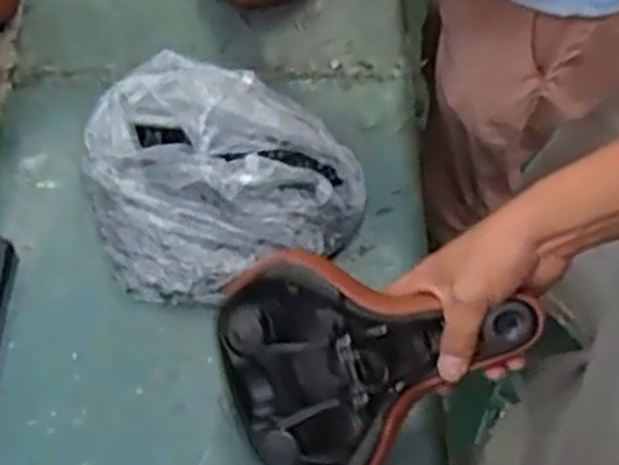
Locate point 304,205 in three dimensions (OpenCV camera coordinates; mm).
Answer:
(-5, -28, 844)

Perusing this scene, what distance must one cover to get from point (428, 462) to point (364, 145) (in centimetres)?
35.7

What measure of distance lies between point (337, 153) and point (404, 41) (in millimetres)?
194

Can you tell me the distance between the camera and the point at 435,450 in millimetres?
764

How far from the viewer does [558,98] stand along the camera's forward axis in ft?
3.149

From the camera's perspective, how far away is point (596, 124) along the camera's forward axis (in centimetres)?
112.9

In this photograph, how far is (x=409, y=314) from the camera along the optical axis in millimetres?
607

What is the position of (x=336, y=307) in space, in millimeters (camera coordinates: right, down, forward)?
(20, 57, 622)

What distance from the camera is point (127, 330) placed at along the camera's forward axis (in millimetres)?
831

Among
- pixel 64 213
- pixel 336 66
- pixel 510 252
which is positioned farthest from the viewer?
pixel 336 66

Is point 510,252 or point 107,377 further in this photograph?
point 107,377

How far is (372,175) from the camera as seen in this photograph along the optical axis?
915mm

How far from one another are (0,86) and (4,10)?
11.9 cm

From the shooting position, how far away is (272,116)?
893 mm

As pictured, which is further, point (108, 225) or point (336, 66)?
point (336, 66)

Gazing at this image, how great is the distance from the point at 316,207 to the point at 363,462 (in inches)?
12.04

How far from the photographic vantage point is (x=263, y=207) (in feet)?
2.778

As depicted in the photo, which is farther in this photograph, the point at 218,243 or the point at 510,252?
the point at 218,243

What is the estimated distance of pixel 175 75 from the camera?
89.0cm

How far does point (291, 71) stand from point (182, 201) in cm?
24.8

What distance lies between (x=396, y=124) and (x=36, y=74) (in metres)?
0.445

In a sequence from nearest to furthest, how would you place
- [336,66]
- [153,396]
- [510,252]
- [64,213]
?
1. [510,252]
2. [153,396]
3. [64,213]
4. [336,66]

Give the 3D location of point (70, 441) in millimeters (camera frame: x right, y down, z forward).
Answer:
(-231, 202, 782)
